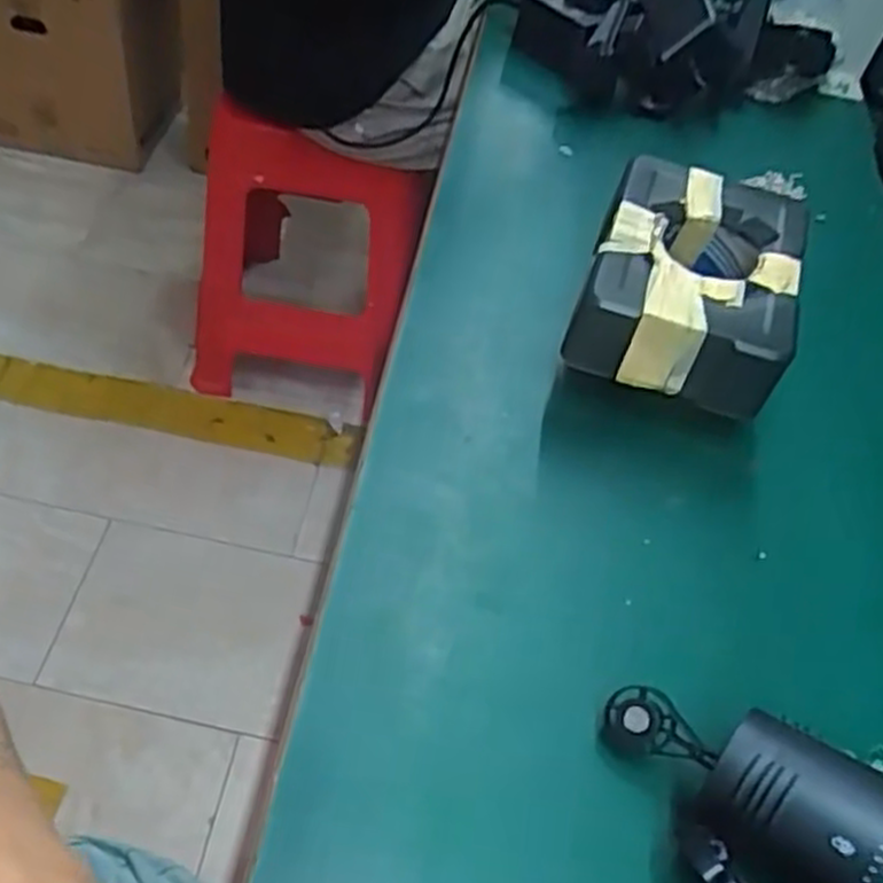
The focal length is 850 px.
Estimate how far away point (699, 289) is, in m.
0.475
